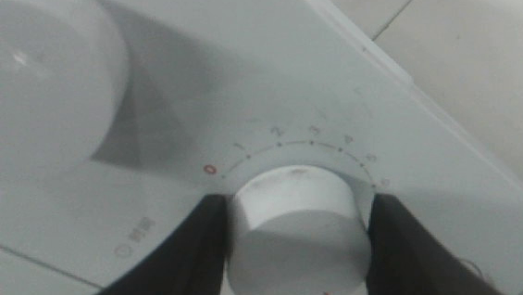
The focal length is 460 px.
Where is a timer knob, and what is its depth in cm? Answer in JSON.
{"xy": [294, 262], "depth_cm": 11.0}
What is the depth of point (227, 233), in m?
0.112
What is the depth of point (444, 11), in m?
0.341
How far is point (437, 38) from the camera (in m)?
0.328
